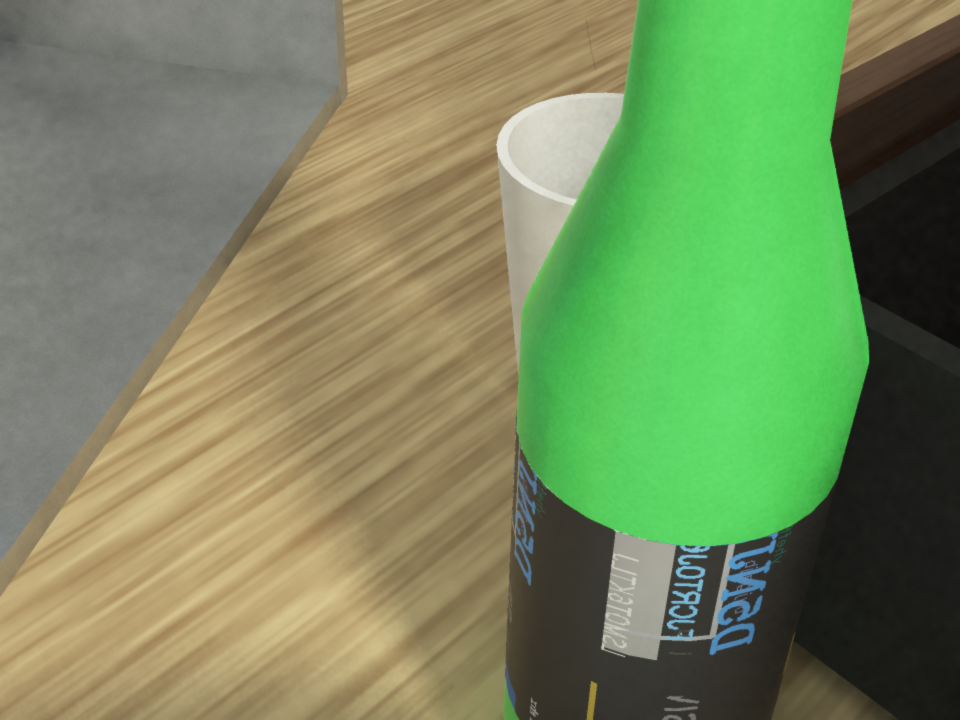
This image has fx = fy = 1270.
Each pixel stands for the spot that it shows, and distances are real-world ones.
- distance between the spot at pixel (935, 587) and the spot at pixel (427, 261): 10 inches
- the spot at pixel (550, 213)–the spot at pixel (139, 121) distance: 10 inches
- more distant: the spot at pixel (139, 121) or the spot at pixel (870, 43): the spot at pixel (870, 43)
- depth separation the spot at pixel (902, 328) to the spot at pixel (550, 213): 3 inches
- est. distance the spot at pixel (870, 43) to the spot at pixel (902, 328): 16 inches
- camera depth of the spot at pixel (935, 587): 11 inches
